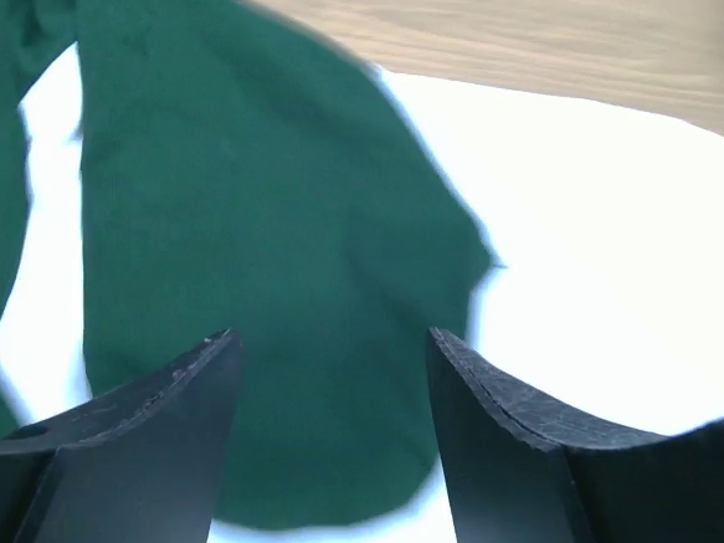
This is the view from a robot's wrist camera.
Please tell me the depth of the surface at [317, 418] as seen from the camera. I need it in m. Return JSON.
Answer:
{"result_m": 0.233}
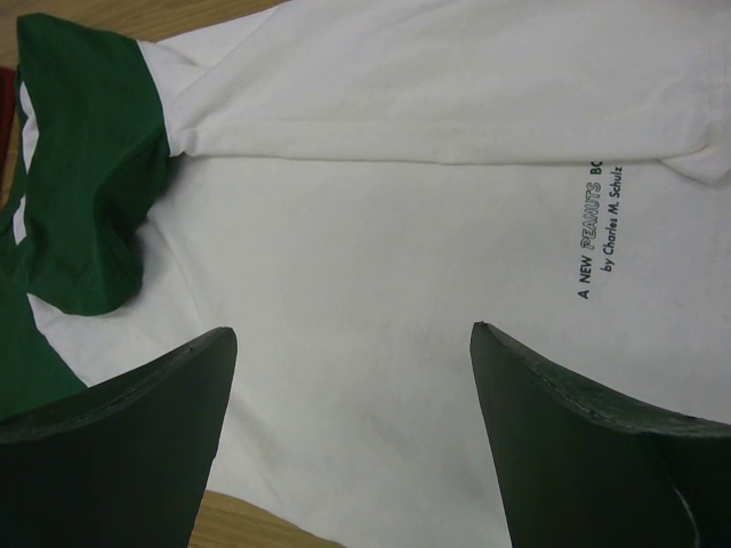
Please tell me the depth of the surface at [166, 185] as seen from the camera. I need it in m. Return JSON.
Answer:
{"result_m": 0.367}
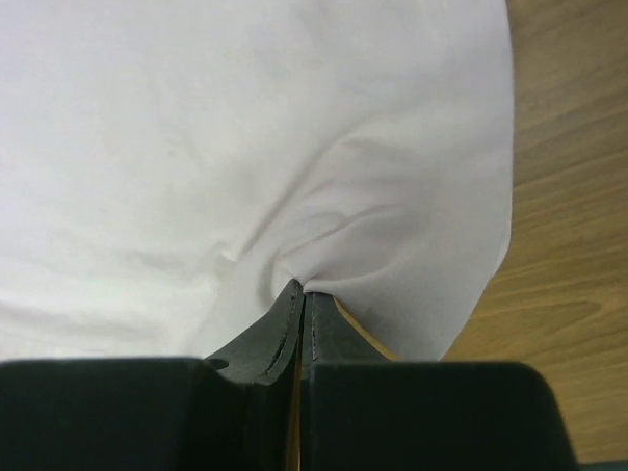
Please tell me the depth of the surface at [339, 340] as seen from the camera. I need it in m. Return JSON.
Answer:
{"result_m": 0.086}
